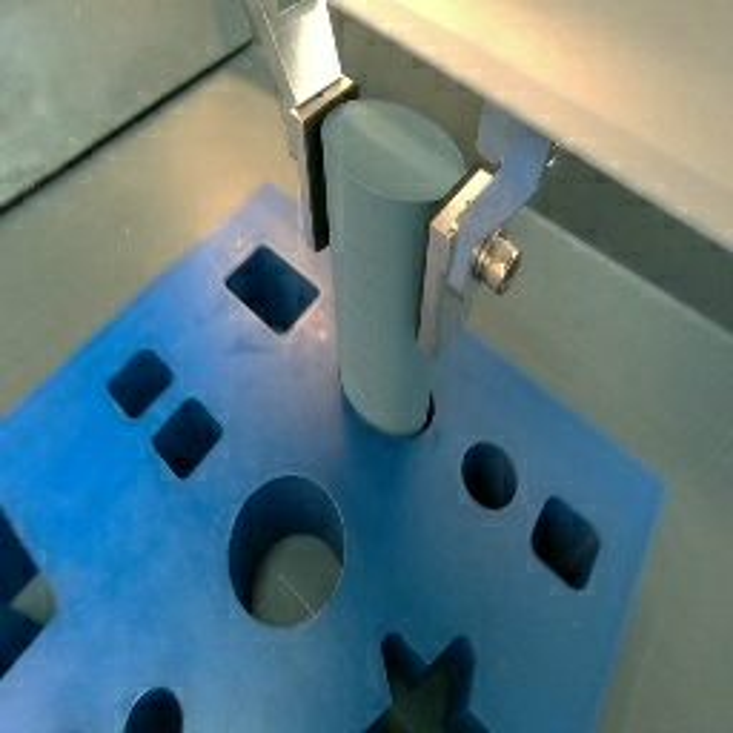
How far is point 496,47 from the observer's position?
7.5 centimetres

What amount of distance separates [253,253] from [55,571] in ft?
0.452

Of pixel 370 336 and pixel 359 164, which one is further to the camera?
pixel 370 336

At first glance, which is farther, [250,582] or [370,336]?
[250,582]

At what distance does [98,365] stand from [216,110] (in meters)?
0.244

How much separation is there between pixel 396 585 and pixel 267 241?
0.486 feet

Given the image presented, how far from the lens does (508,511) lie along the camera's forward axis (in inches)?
6.89

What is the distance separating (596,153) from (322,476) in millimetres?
135

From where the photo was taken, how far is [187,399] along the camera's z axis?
0.195 m

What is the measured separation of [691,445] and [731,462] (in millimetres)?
20

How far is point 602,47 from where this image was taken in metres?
0.066

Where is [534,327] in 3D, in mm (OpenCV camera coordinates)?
(111, -18, 281)

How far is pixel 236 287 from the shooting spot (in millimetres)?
236

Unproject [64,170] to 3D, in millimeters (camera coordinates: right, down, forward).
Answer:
(-228, -114, 344)

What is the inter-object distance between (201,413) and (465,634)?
0.419 ft

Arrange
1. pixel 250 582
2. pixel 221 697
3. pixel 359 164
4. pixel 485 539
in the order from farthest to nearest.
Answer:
1. pixel 250 582
2. pixel 485 539
3. pixel 221 697
4. pixel 359 164

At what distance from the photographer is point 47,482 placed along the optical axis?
0.579ft

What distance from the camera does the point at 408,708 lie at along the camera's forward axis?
0.185m

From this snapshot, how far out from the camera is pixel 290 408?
19.4 cm

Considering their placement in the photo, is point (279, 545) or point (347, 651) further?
point (279, 545)

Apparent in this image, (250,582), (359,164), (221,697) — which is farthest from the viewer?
(250,582)

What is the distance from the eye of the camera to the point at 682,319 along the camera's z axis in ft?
0.942

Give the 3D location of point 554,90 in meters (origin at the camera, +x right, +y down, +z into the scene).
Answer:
(0.031, -0.033, 0.070)
